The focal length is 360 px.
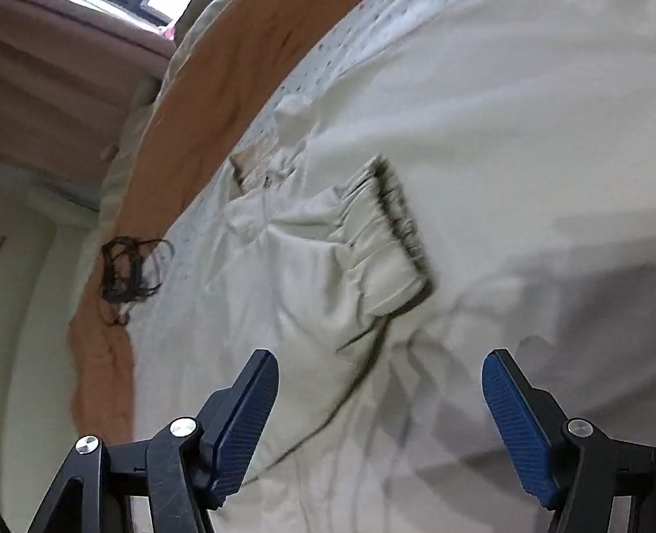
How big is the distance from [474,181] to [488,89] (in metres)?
0.066

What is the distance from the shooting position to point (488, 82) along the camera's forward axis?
182mm

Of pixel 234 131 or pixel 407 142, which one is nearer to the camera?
pixel 407 142

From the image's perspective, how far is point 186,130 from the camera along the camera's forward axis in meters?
0.614

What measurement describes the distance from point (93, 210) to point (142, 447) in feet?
6.066

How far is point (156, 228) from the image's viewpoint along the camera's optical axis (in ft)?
2.310

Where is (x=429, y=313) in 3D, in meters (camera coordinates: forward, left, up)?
(0.168, -0.049, -0.023)

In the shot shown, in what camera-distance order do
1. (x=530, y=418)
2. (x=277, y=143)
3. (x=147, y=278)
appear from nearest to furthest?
(x=530, y=418) < (x=277, y=143) < (x=147, y=278)

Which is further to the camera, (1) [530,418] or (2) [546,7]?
(2) [546,7]

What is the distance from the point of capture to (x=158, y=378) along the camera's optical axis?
20.90 inches

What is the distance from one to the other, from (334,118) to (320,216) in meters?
0.116

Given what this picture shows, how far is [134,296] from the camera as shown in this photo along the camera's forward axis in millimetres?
697

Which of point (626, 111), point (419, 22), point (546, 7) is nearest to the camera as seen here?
point (626, 111)

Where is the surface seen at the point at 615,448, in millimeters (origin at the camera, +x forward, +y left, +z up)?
(53, -63, -42)

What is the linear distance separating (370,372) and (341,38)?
407mm

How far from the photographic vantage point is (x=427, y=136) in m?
0.211

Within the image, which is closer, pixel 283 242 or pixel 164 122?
pixel 283 242

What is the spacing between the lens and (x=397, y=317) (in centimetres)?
18.3

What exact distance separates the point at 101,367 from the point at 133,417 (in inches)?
9.25

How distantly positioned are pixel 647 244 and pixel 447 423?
11.1cm

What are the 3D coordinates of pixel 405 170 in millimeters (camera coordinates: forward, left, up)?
(216, -48, 60)

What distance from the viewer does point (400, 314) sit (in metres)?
0.182

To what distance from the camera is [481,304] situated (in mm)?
147
